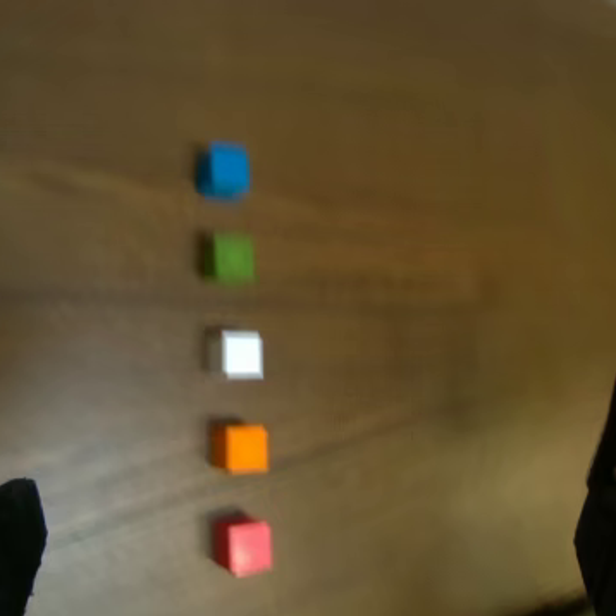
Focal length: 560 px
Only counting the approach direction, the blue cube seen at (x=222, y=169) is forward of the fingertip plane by 29 cm.
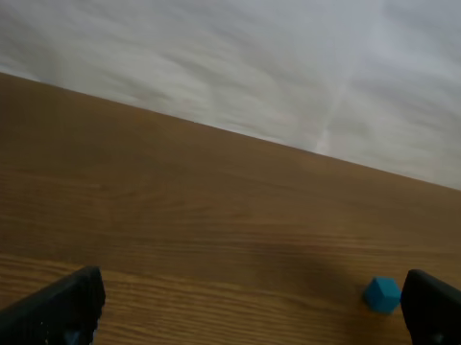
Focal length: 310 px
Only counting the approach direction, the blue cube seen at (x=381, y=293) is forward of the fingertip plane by 18 cm.
